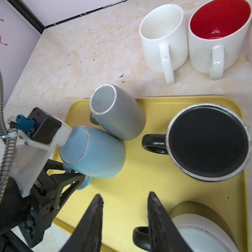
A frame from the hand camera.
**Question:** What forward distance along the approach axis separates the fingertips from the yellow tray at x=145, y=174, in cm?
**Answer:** 13 cm

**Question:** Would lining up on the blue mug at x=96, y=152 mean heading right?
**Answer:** no

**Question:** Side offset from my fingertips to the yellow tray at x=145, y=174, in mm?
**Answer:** right 37 mm

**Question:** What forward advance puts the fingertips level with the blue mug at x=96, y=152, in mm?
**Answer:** 113 mm

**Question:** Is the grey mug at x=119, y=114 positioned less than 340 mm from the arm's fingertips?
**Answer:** yes

